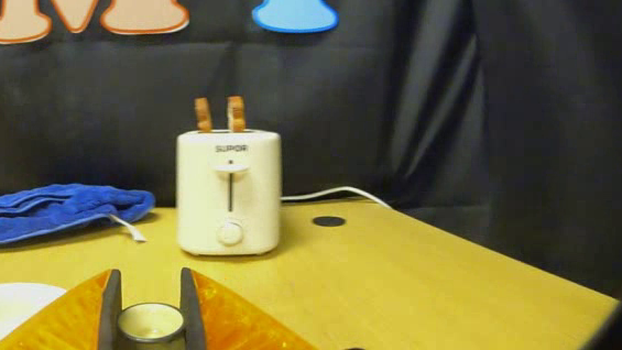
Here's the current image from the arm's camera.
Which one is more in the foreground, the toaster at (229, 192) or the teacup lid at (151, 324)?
the teacup lid
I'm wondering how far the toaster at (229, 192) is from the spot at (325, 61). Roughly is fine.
about 38 centimeters
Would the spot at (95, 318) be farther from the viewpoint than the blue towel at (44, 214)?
no
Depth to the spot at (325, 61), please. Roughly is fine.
about 66 centimeters
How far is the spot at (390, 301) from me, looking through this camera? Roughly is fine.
about 34 centimeters
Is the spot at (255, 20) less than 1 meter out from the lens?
yes
